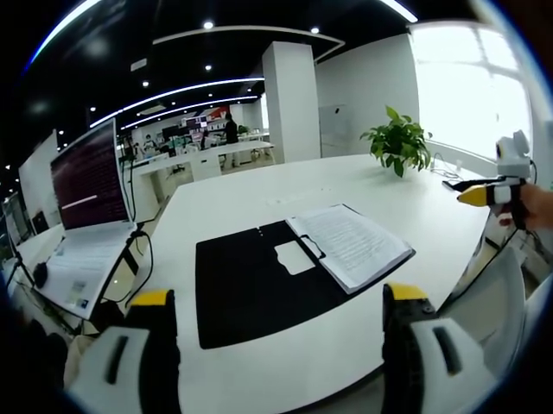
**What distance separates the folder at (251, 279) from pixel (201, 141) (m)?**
4.448

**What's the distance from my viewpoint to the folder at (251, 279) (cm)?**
34.5

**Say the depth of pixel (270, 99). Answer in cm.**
281.6

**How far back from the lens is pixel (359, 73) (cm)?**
232.8

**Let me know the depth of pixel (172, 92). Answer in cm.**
351.7

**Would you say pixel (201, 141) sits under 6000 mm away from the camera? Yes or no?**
Yes

